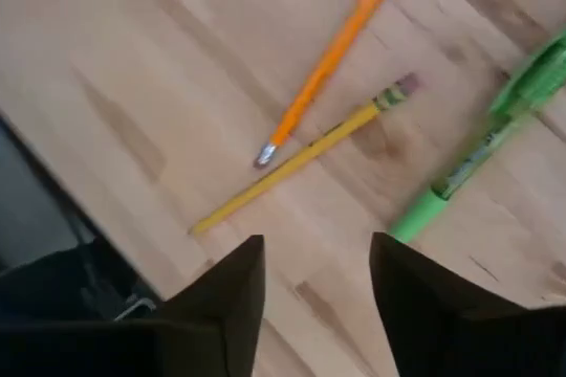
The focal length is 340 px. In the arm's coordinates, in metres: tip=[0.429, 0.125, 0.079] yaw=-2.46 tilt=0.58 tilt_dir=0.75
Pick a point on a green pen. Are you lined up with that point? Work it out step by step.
Green pen: pixel (535, 83)
Where the gripper would land: (390, 176)
Gap right in the picture ≈ 0.048 m
Gap up in the picture ≈ 0.047 m
Picture right, in the arm's axes = (cos(yaw), sin(yaw)) = (cos(-2.46), sin(-2.46)) = (-0.777, -0.630)
Picture up, in the arm's axes = (-sin(yaw), cos(yaw)) = (0.630, -0.777)
Move = gap right × picture right + gap up × picture up = 0.048 × (-0.777, -0.630) + 0.047 × (0.630, -0.777) = (-0.008, -0.067) m
New position = tip + move = (0.429, 0.125) + (-0.008, -0.067) = (0.421, 0.058) m
Distance to move = √((-0.008)² + (-0.067)²) = 0.067 m
Lined up (within 0.02 m)? 0.067 ≥ 0.02, so no
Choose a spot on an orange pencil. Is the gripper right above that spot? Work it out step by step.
Orange pencil: pixel (336, 53)
Where the gripper would land: (390, 176)
Gap right in the picture ≈ -0.030 m
Gap up in the picture ≈ 0.057 m
Picture right, in the arm's axes = (cos(yaw), sin(yaw)) = (cos(-2.46), sin(-2.46)) = (-0.777, -0.630)
Picture up, in the arm's axes = (-sin(yaw), cos(yaw)) = (0.630, -0.777)
Move = gap right × picture right + gap up × picture up = -0.030 × (-0.777, -0.630) + 0.057 × (0.630, -0.777) = (0.059, -0.025) m
New position = tip + move = (0.429, 0.125) + (0.059, -0.025) = (0.488, 0.100) m
Distance to move = √(0.059² + (-0.025)²) = 0.064 m
Lined up (within 0.02 m)? 0.064 ≥ 0.02, so no
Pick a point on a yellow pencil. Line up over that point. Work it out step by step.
Yellow pencil: pixel (393, 95)
Where the gripper would land: (390, 176)
Gap right in the picture ≈ -0.003 m
Gap up in the picture ≈ 0.040 m
Picture right, in the arm's axes = (cos(yaw), sin(yaw)) = (cos(-2.46), sin(-2.46)) = (-0.777, -0.630)
Picture up, in the arm's axes = (-sin(yaw), cos(yaw)) = (0.630, -0.777)
Move = gap right × picture right + gap up × picture up = -0.003 × (-0.777, -0.630) + 0.040 × (0.630, -0.777) = (0.028, -0.029) m
New position = tip + move = (0.429, 0.125) + (0.028, -0.029) = (0.457, 0.096) m
Distance to move = √(0.028² + (-0.029)²) = 0.040 m
Lined up before the move (within 0.02 m)? 0.040 ≥ 0.02, so no
